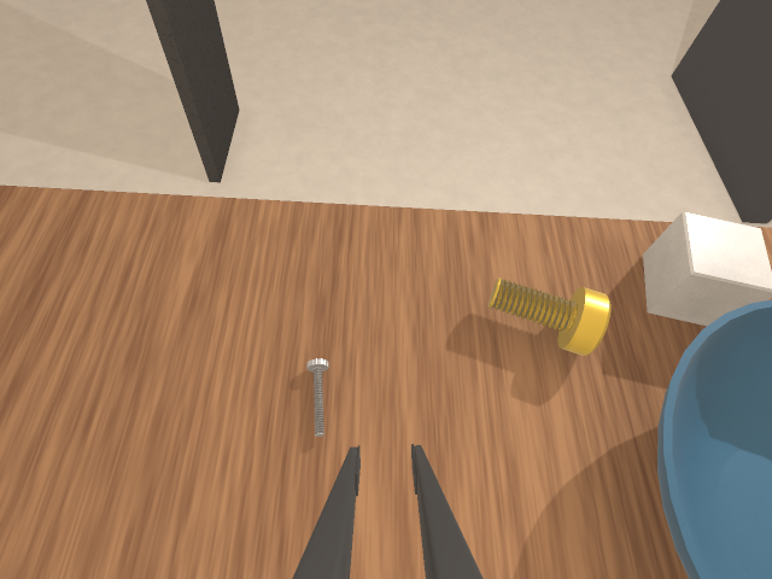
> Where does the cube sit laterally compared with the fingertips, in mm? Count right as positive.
144
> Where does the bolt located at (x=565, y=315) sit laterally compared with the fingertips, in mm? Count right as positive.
82
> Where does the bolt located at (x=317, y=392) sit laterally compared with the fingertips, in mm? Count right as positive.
-29
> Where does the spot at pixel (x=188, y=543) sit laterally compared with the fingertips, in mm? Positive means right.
-73
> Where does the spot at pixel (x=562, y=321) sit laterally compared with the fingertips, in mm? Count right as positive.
81
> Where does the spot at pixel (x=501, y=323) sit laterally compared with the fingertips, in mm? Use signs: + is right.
57
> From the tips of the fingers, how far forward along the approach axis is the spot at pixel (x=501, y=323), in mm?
83
